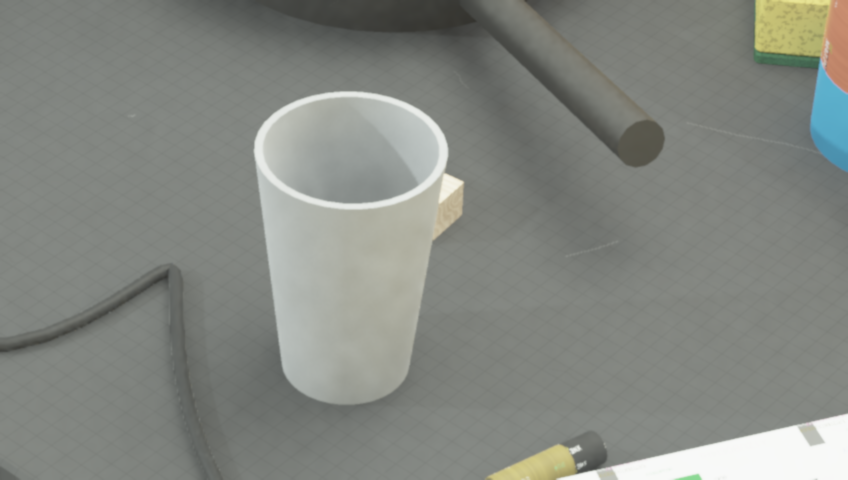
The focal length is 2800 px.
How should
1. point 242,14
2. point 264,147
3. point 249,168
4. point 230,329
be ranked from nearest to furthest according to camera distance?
1. point 264,147
2. point 230,329
3. point 249,168
4. point 242,14

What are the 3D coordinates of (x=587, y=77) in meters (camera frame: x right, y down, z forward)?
(0.070, -0.069, 1.196)

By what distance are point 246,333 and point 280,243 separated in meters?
0.09

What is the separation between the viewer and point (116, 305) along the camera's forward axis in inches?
45.88

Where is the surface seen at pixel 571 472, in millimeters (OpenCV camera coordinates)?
(57, 91, 1091)

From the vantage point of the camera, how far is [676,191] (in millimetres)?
1245

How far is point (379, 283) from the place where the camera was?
1083mm

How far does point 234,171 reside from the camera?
1245mm

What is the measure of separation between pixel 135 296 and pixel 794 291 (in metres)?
0.28

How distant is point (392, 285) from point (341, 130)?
2.76 inches

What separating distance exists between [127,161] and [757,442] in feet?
1.10

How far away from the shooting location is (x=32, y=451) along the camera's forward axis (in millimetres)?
1101

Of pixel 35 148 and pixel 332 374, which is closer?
pixel 332 374

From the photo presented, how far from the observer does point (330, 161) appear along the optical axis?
112.1cm

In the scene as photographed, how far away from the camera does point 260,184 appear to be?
107.7cm

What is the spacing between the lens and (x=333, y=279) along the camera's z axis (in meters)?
1.08

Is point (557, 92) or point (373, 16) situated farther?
point (373, 16)
